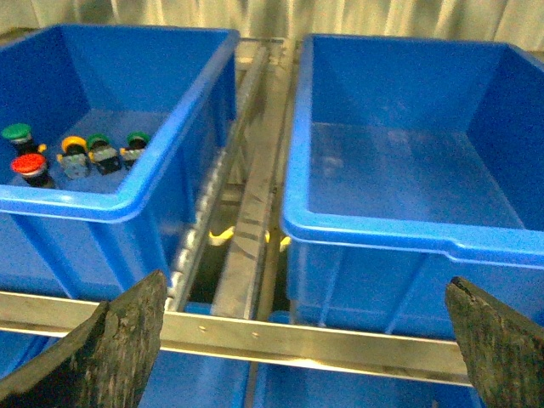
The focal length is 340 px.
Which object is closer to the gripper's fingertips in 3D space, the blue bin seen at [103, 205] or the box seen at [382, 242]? box
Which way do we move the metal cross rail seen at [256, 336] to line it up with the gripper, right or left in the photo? right
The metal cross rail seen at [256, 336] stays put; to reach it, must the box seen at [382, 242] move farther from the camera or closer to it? farther
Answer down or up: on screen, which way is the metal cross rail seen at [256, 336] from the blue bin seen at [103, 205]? down
